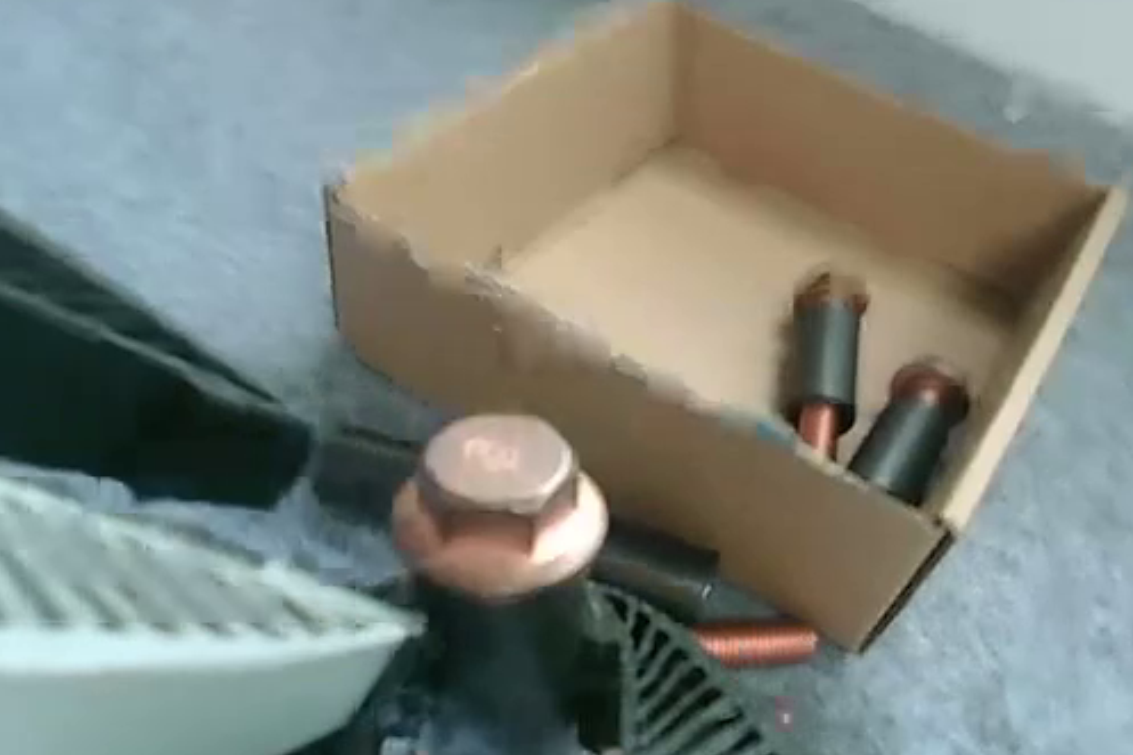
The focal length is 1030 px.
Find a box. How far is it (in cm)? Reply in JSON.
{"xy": [580, 249], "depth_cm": 30.9}
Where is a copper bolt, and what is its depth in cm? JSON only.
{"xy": [744, 644], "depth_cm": 21.8}
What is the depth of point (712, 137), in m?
0.348
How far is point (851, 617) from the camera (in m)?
0.217
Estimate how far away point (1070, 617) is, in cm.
24.3
